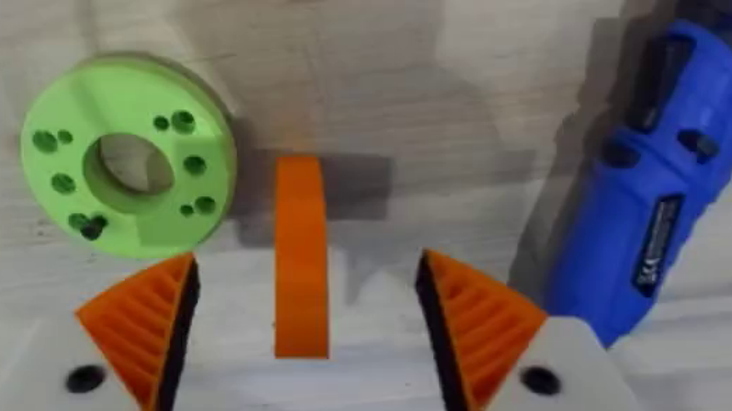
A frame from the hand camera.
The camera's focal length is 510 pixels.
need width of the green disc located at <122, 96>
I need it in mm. 87 mm.
